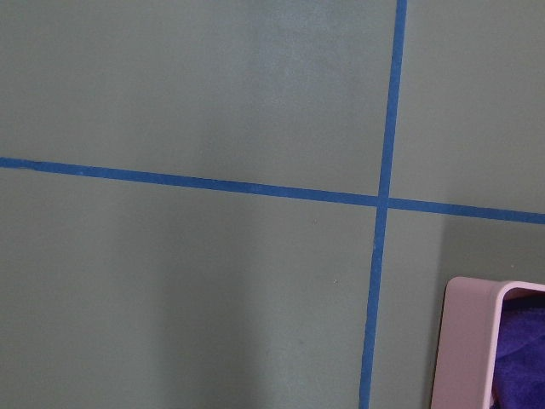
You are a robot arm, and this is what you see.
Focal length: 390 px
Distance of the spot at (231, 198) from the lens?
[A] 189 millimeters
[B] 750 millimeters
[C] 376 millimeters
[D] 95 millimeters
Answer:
C
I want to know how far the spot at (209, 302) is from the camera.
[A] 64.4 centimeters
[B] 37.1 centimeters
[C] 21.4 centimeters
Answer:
B
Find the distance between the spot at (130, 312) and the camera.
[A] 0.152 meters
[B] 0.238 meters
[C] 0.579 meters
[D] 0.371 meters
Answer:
D
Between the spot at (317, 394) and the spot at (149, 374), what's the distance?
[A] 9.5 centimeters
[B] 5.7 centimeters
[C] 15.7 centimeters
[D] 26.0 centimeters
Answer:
C
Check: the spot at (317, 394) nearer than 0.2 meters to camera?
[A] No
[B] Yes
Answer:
A
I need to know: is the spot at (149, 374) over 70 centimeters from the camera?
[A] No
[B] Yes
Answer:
A
